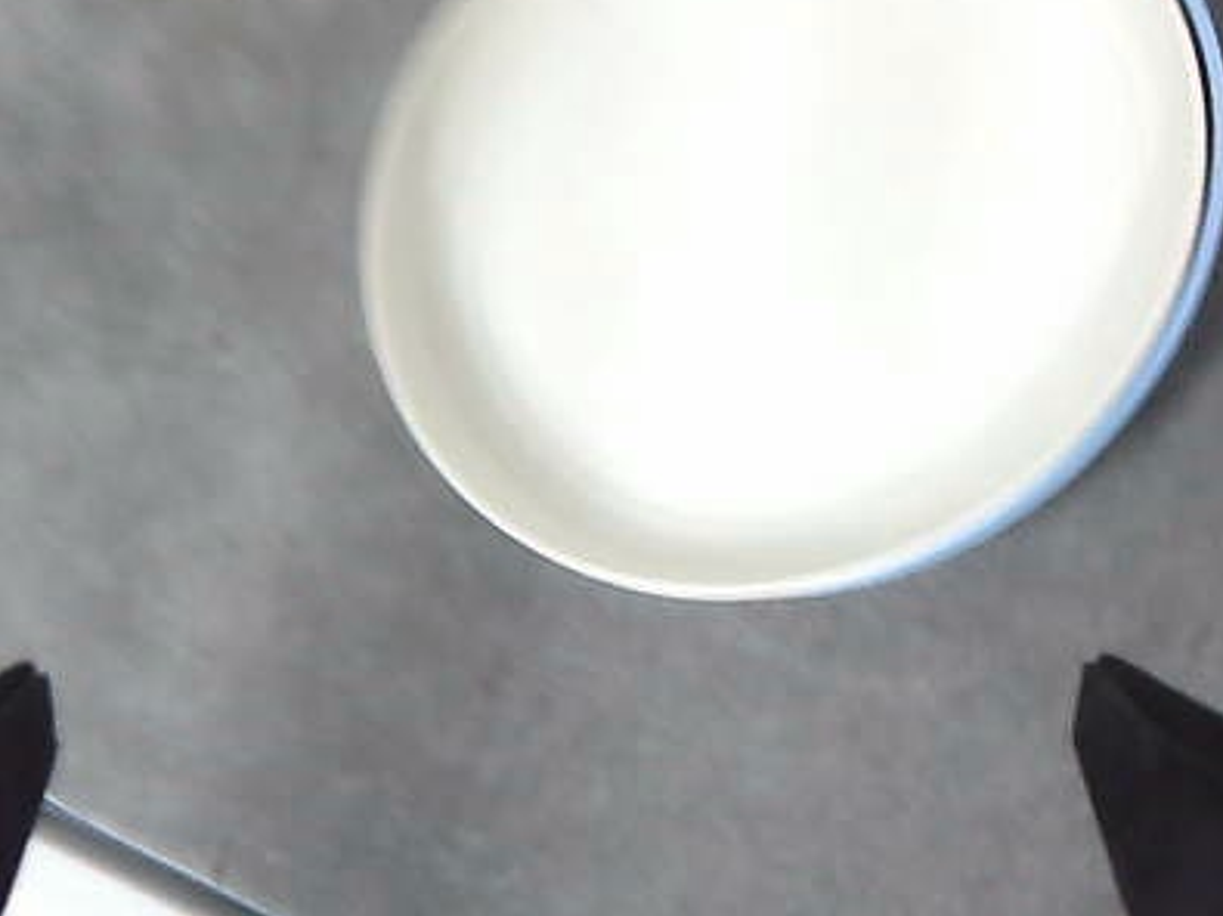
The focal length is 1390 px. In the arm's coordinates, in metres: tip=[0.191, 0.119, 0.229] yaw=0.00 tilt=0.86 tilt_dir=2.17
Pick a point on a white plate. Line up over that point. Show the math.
White plate: pixel (797, 174)
Where the gripper would land: (1115, 775)
Offset right in the image ≈ -0.059 m
Offset up in the image ≈ 0.146 m
Image right, in the arm's axes = (cos(yaw), sin(yaw)) = (cos(0.00), sin(0.00)) = (1.000, 0.000)
Image up, in the arm's axes = (-sin(yaw), cos(yaw)) = (0.000, 1.000)
Move = offset right · image right + offset up · image up = -0.059 · (1.000, 0.000) + 0.146 · (0.000, 1.000) = (-0.059, 0.146) m
Target = tip + move = (0.191, 0.119) + (-0.059, 0.146) = (0.132, 0.265) m
Length of the move = √((-0.059)² + 0.146²) = 0.157 m
Lined up to begin with (within 0.02 m)? 0.157 ≥ 0.02, so no
